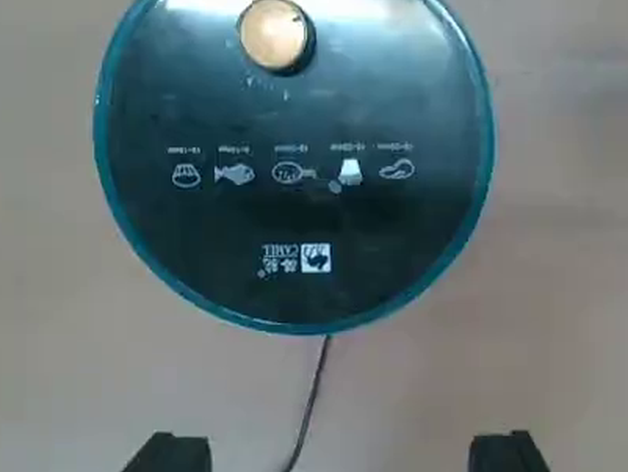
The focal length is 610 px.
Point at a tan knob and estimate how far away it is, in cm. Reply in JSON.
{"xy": [274, 35], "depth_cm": 28.2}
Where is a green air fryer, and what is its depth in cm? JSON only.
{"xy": [295, 129], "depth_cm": 31.1}
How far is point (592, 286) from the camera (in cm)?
60.8
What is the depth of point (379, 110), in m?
0.31
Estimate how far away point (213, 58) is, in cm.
30.3
